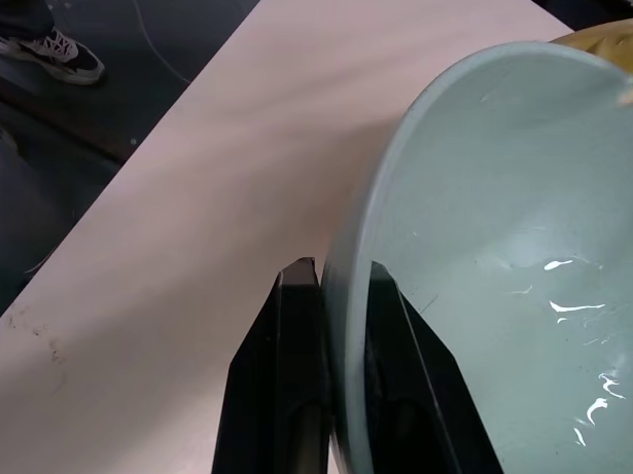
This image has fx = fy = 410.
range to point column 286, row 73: 12.3 in
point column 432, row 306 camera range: 5.2 in
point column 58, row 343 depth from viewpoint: 8.1 in
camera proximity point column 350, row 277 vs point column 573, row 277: point column 350, row 277
